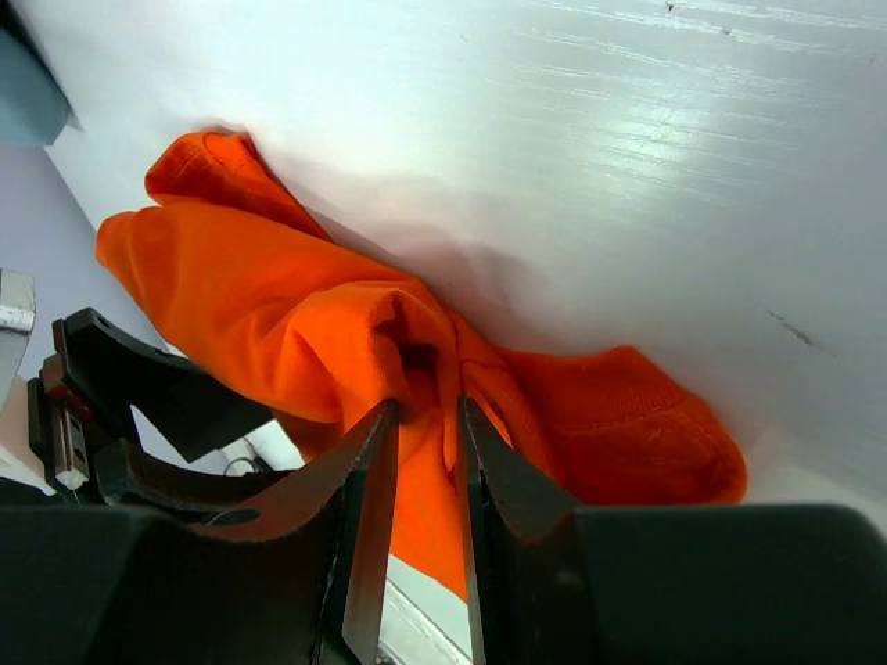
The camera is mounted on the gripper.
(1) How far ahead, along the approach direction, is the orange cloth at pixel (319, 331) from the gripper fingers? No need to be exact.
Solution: 2 centimetres
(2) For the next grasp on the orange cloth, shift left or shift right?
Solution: left
